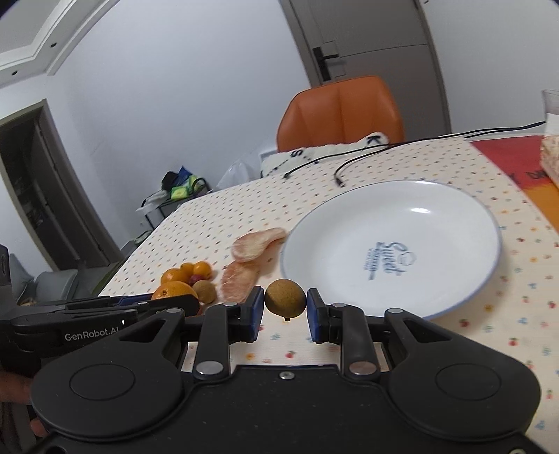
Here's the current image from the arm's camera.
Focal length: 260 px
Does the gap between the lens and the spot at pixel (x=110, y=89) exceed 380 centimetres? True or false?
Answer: false
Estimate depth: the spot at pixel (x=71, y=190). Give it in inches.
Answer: Around 80.8 inches.
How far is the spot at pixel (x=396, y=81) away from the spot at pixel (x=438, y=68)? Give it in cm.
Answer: Estimated: 32.8 centimetres.
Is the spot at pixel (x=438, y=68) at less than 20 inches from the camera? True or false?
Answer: false
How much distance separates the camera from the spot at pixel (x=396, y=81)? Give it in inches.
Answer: It's 54.3 inches away.
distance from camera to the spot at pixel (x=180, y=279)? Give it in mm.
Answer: Estimated at 299 millimetres.
